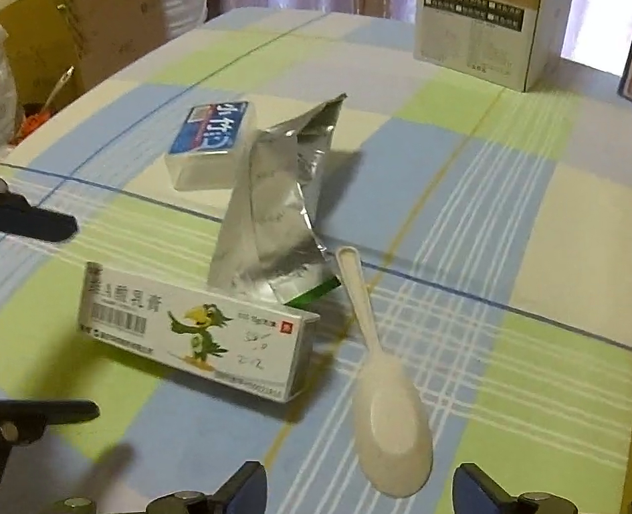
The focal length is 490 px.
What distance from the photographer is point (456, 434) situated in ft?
0.688

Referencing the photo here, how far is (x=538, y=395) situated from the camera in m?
0.220

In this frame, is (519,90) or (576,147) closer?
(576,147)

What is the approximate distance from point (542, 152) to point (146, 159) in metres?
0.326

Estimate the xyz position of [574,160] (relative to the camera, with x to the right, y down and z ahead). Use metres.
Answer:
(0.208, -0.087, 0.369)

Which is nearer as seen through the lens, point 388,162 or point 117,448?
point 117,448

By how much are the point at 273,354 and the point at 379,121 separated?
0.267 metres

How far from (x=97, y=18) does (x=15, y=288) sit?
99.5 centimetres

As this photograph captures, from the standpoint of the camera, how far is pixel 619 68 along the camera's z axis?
1.135 metres

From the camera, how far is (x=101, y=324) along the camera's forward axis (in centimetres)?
24.0

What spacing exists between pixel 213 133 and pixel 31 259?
0.160 m

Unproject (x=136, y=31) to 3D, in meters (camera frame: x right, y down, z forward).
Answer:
(-0.478, -0.620, 1.187)

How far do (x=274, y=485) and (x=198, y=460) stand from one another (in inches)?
1.47

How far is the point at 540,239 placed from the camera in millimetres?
302

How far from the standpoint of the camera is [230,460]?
0.680 ft

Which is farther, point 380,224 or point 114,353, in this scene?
point 380,224

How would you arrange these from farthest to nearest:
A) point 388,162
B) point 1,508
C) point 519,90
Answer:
point 519,90, point 388,162, point 1,508

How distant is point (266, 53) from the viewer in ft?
1.813

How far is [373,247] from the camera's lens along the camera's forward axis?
11.91 inches

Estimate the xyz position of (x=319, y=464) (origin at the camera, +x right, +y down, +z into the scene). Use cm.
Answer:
(0.1, 8.9, 20.4)

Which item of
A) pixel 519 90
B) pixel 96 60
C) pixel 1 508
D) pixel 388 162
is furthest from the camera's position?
pixel 96 60

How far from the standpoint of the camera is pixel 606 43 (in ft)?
3.683

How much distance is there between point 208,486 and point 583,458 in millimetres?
172
